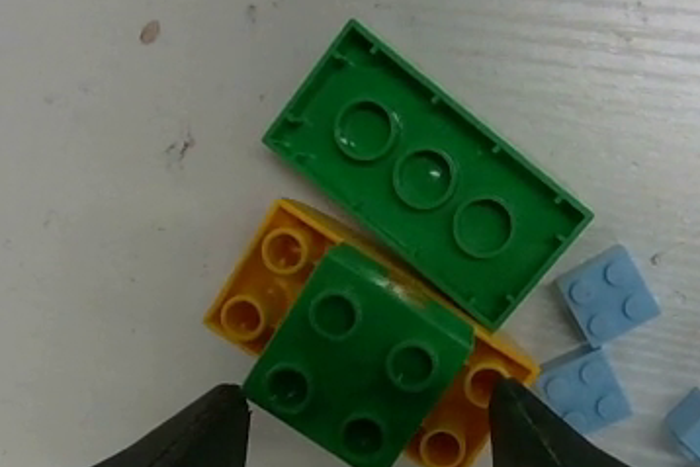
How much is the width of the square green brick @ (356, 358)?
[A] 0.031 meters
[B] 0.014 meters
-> A
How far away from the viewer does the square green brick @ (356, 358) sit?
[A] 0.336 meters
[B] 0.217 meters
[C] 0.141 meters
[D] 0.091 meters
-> C
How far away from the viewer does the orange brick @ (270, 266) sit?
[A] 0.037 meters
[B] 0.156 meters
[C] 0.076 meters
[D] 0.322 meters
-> B
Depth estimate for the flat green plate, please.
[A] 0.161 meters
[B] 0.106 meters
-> A
